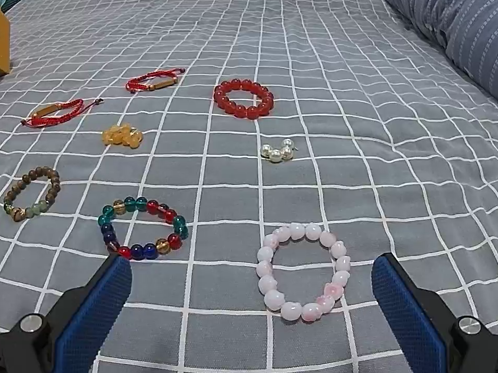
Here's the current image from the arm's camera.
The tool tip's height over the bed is 6.8cm.
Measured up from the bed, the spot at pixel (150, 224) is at 0.0cm.
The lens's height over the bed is 17.9cm.
